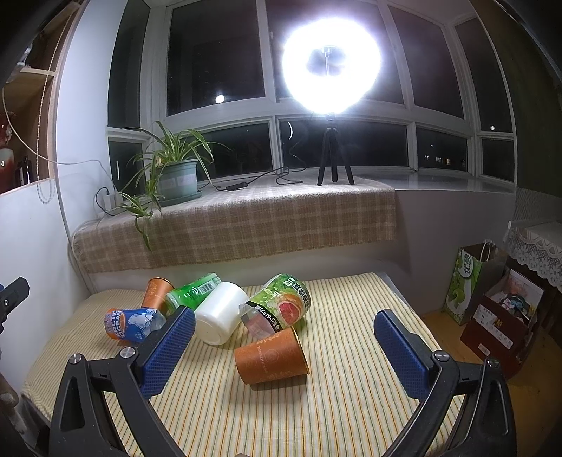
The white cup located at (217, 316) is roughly 0.068 m across.
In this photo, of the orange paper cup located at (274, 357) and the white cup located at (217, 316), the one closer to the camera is the orange paper cup.
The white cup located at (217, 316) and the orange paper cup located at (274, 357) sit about 0.117 m from each other.
